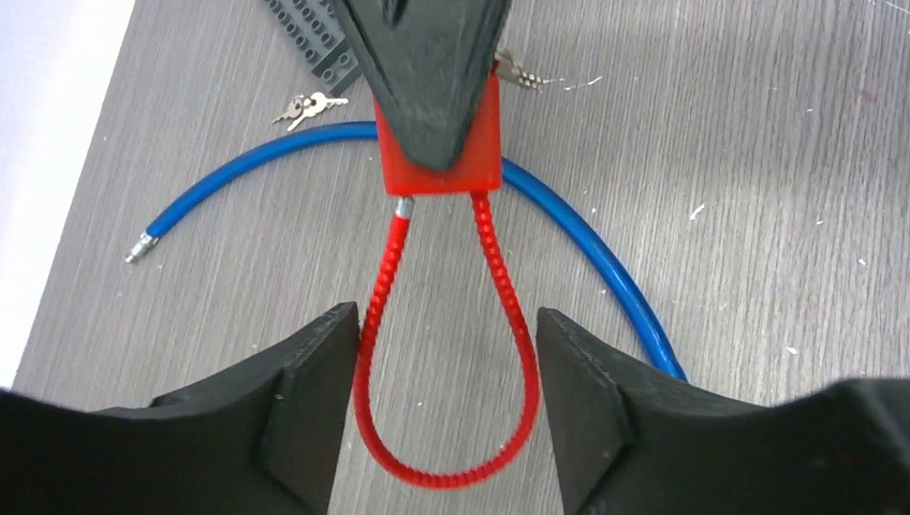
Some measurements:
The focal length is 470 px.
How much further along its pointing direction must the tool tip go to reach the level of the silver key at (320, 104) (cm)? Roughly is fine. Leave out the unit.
22
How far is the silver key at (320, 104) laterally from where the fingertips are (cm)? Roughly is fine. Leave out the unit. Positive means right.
-10
